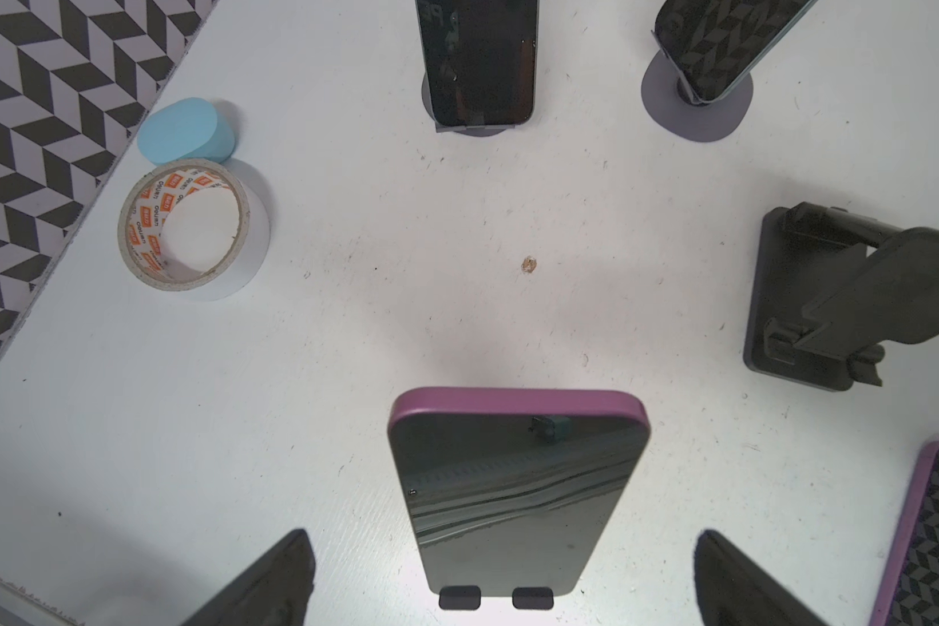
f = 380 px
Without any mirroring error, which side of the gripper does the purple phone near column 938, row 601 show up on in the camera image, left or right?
right
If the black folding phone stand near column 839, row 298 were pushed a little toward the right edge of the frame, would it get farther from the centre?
yes
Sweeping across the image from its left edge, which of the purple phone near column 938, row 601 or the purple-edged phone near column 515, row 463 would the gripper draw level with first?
the purple-edged phone
